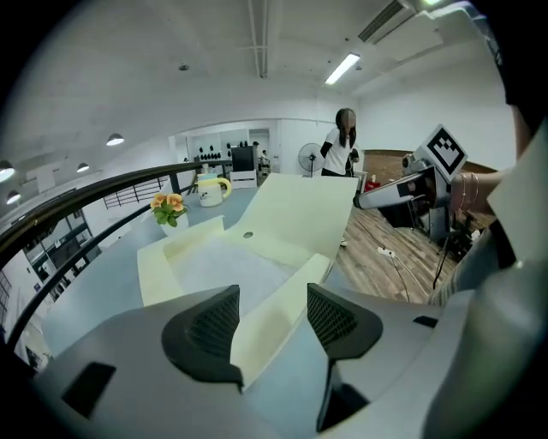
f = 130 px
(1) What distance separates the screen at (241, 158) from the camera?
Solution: 2.03 m
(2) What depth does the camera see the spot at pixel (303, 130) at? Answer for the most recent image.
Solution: 3.19 m
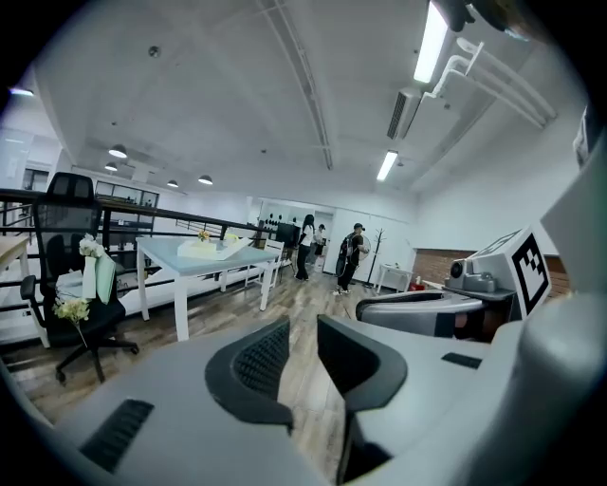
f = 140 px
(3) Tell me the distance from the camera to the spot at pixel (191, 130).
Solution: 2.73 m
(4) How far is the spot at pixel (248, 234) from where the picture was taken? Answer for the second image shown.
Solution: 4.99 m
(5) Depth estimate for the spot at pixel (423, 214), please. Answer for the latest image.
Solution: 3.32 m
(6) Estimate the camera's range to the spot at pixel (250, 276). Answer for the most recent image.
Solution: 2.53 m
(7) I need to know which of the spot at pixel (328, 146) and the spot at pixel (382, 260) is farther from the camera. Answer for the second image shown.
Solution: The spot at pixel (382, 260)
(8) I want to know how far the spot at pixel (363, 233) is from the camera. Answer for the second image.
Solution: 4.08 m
